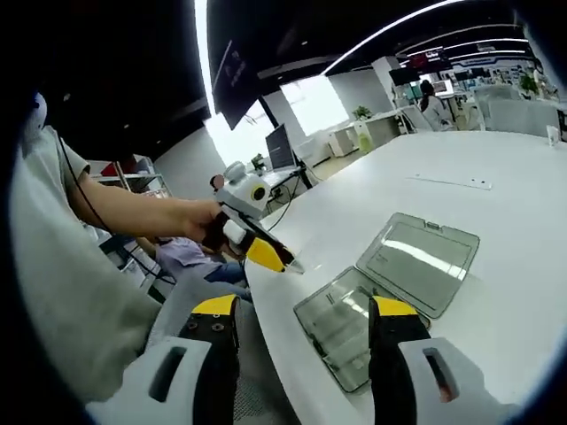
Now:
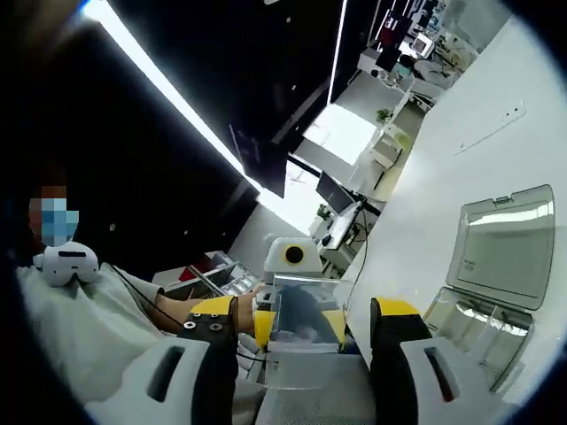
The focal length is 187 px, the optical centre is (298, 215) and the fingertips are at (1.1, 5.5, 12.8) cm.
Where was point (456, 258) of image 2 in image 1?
[372, 249]
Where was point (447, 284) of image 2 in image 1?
[357, 266]
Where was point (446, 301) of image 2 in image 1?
[353, 279]
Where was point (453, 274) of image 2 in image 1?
[364, 261]
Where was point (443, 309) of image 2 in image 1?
[346, 285]
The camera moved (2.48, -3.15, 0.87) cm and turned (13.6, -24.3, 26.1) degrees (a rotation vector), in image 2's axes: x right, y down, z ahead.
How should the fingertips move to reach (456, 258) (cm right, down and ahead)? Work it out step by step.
Match in image 1: (372, 249)
Lens distortion: too large to triangulate
Depth: about 18.9 cm
Right of the camera: about 22.5 cm
Down from the camera: about 6.1 cm
From the fingertips = (right, down, depth) - fingertips = (22.5, 6.1, 18.9) - (1.1, 5.5, 12.8) = (21.4, 0.6, 6.1) cm
Would closing now pinch that exact spot? no
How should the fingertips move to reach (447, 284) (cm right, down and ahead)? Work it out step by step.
Match in image 1: (357, 266)
Lens distortion: too large to triangulate
Depth: about 18.5 cm
Right of the camera: about 20.9 cm
Down from the camera: about 9.7 cm
From the fingertips = (right, down, depth) - fingertips = (20.9, 9.7, 18.5) - (1.1, 5.5, 12.8) = (19.8, 4.2, 5.7) cm
Would closing now pinch that exact spot? no
